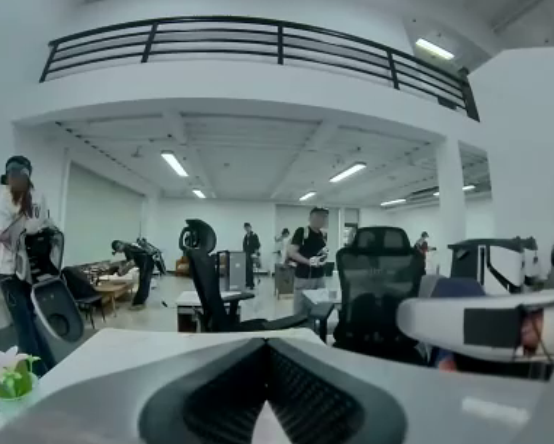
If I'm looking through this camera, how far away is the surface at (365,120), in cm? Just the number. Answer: 217
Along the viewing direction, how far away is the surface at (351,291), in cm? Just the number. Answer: 123
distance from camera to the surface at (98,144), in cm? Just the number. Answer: 287
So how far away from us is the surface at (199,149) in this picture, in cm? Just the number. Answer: 340
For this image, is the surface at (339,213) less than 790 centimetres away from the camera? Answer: yes
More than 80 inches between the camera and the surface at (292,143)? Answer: yes
